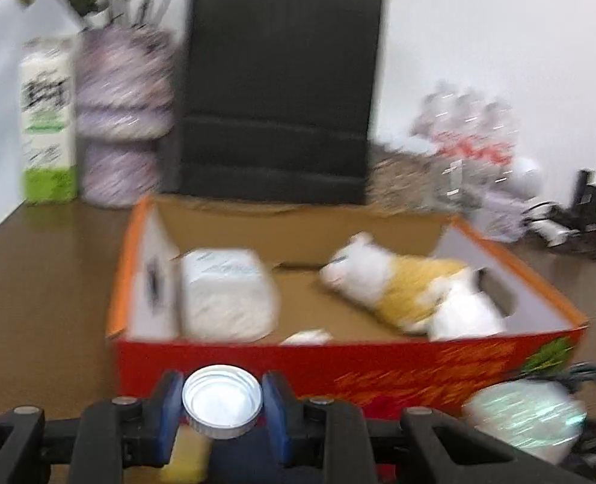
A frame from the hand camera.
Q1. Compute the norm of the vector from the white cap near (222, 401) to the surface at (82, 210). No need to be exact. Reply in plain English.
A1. Close to 50 cm.

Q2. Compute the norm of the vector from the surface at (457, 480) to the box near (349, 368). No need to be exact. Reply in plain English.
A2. Close to 17 cm.

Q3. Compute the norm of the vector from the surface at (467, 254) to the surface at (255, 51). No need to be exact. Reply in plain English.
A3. Close to 35 cm.

